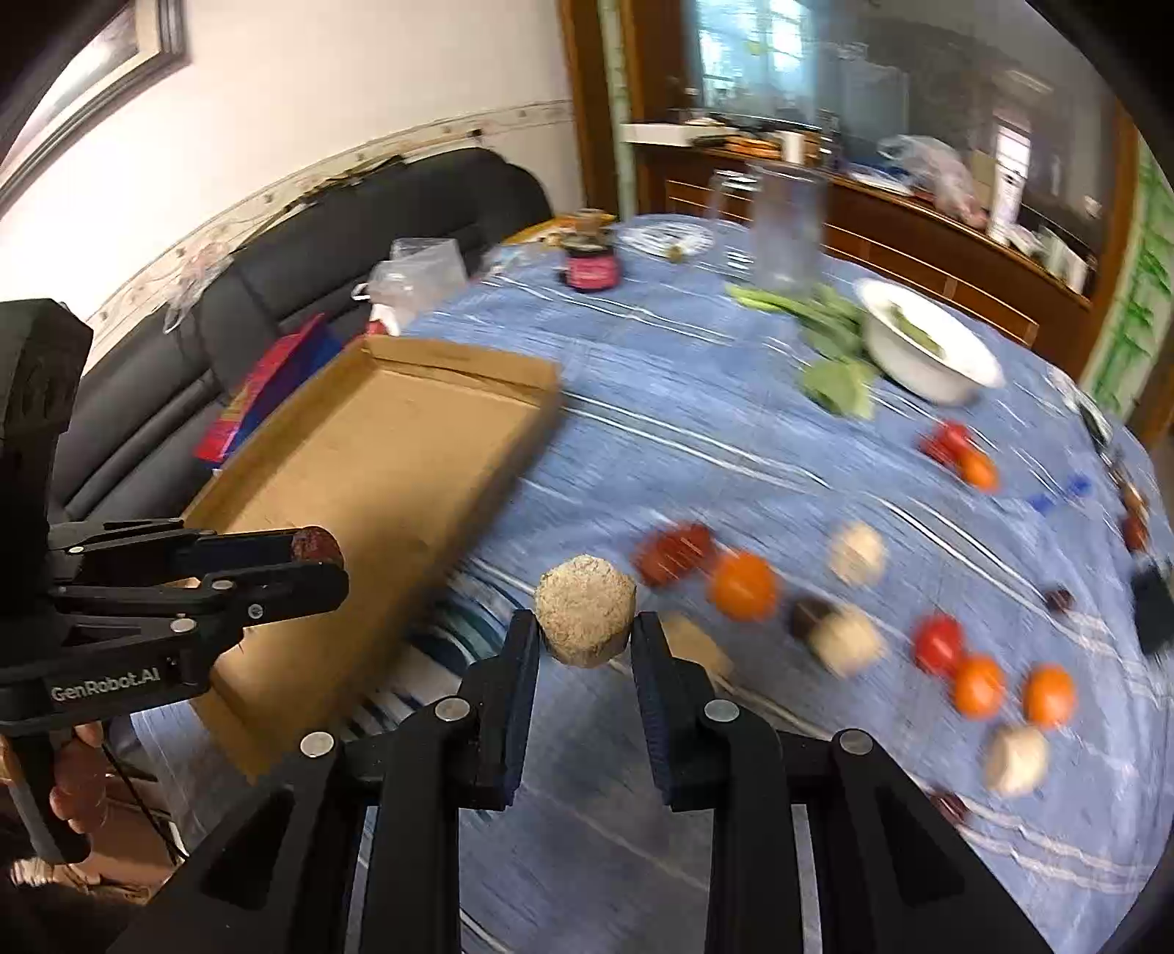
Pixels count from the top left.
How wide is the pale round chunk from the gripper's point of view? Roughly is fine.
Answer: ~3 cm.
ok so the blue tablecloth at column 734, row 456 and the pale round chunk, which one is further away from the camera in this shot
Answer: The blue tablecloth.
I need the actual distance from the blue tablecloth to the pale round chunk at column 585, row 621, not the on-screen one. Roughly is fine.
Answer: ~20 cm.
